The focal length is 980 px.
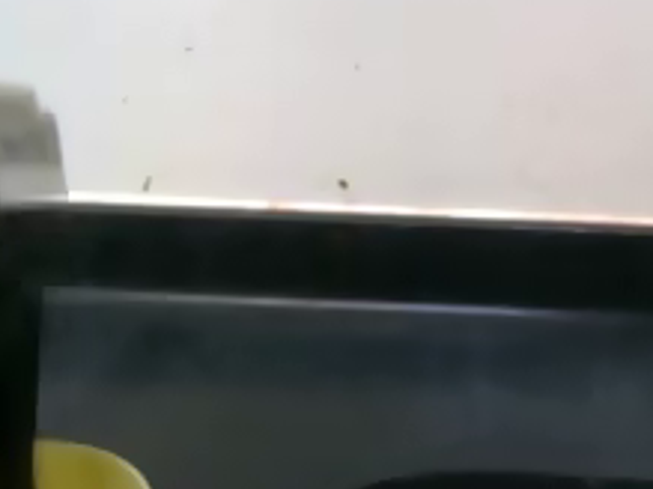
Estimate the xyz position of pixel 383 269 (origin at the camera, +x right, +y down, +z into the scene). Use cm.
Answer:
(2.9, 1.3, 49.0)

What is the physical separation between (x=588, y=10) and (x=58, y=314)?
29.4cm

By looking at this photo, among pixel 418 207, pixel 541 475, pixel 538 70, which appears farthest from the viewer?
pixel 418 207

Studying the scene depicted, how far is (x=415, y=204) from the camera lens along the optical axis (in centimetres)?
49.0

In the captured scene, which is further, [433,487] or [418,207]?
[418,207]

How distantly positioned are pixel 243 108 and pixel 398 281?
0.111m

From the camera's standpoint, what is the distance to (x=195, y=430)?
40.9cm

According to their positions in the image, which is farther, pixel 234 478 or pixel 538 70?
pixel 538 70

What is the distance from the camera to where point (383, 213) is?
1.600 feet

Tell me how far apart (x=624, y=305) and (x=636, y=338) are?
27 mm

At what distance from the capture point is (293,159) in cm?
49.4

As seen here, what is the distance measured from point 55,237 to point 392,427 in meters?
0.213

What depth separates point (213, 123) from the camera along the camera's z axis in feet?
1.624

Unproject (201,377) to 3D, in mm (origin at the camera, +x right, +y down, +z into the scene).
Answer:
(-54, 60, 446)

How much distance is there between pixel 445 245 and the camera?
18.87 inches

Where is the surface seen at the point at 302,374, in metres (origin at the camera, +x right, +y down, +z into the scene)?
(-0.009, 0.058, 0.442)

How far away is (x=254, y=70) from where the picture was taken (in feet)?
1.578

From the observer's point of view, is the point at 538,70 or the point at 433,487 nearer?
the point at 433,487

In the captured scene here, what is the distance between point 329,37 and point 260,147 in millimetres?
64

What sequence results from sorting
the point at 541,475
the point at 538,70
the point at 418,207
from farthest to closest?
1. the point at 418,207
2. the point at 538,70
3. the point at 541,475

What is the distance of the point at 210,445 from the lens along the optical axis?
1.301ft

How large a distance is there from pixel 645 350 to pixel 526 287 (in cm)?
6.9

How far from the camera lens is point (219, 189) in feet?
1.661
